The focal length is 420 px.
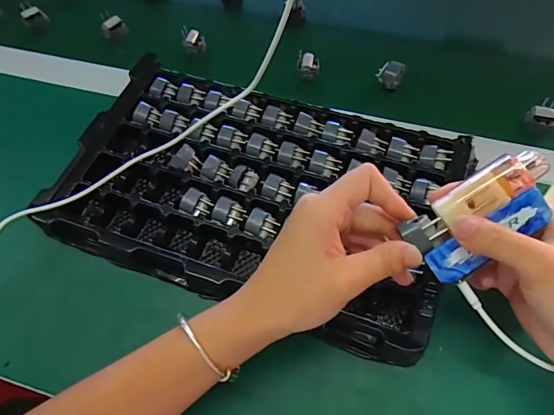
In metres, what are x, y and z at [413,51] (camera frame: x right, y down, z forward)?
(0.193, -0.222, 0.576)

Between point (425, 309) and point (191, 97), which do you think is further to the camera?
point (191, 97)

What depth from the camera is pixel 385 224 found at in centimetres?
27.4

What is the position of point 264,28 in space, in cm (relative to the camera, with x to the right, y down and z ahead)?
(-1.6, -23.1, 54.0)

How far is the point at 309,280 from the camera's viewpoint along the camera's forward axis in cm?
25.4

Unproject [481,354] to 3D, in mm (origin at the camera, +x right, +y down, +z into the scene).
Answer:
(160, 115, 313)

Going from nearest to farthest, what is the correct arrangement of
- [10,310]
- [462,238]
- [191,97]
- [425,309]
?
[462,238], [425,309], [10,310], [191,97]

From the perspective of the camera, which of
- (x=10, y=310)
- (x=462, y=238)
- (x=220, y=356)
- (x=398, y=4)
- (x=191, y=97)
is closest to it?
(x=462, y=238)

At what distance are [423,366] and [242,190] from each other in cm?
21.5

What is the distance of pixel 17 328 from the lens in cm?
37.4

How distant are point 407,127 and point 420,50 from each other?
9.86 inches

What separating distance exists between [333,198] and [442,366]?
0.174m

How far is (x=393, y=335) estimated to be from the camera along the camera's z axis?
11.84 inches

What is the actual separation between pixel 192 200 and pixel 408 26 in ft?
1.501

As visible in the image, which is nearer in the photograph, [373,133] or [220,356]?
[220,356]

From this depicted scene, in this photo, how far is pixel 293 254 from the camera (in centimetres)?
26.2

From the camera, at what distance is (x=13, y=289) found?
0.388 meters

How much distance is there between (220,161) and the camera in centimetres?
40.7

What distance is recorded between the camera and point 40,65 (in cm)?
108.2

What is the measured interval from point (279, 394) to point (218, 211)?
0.533ft

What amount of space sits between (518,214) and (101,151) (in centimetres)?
37.0

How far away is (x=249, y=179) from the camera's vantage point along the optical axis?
391 mm

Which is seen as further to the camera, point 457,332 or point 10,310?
point 10,310
